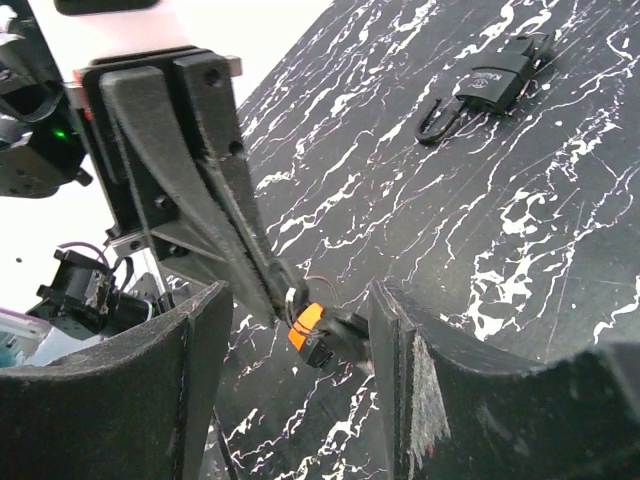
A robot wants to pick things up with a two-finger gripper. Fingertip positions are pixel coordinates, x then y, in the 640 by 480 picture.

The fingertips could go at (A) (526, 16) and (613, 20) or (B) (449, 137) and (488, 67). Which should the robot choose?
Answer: B

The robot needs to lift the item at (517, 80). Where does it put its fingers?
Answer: [[451, 96], [542, 89]]

